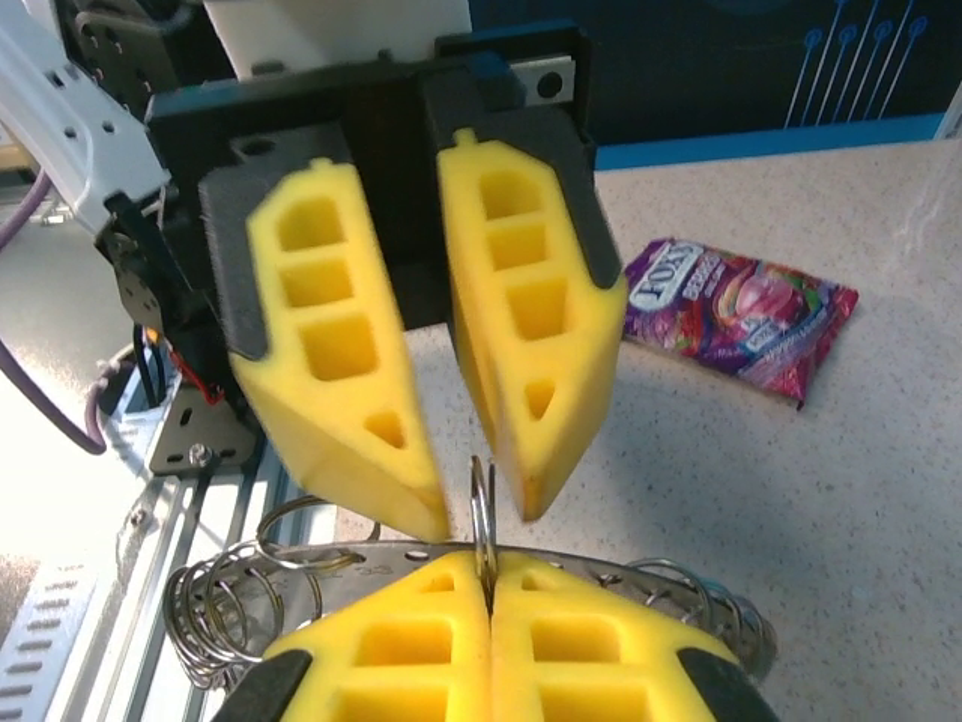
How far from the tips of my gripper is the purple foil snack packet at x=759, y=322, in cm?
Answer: about 36.3 centimetres
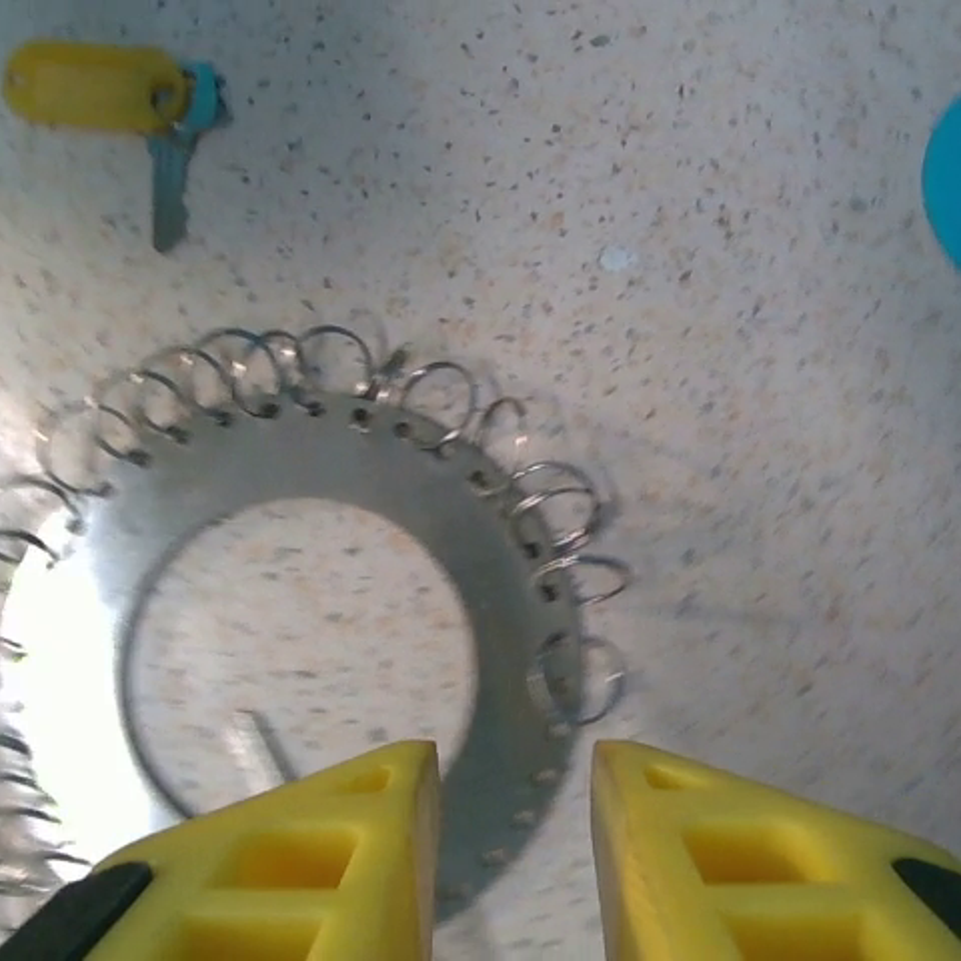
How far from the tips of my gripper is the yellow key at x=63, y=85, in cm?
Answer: about 21.5 centimetres
